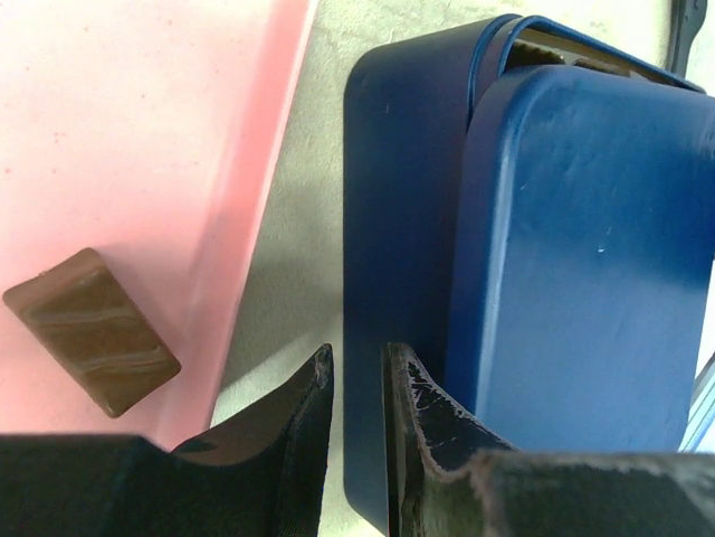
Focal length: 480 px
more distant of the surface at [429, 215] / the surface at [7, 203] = The surface at [429, 215].
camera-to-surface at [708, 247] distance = 20.9 cm.
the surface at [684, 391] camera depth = 22.8 cm.
